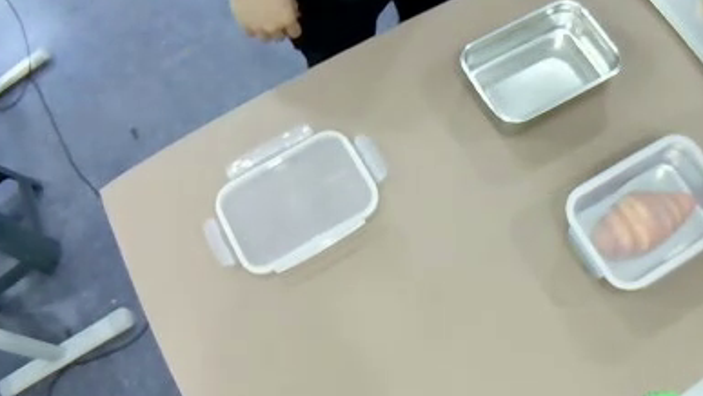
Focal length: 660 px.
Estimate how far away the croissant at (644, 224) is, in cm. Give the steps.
Real size ≈ 7.0 cm
Edge pixels: (620, 200), (661, 241)
Size in the image = √((661 - 620)² + (241 - 200)²) = 58 px
Distance from the camera = focal length · real size / size in the image = 660 · 7.0 / 58 = 79.7 cm
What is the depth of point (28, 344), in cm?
138.7
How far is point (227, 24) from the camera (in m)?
1.904
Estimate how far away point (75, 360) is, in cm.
156.2
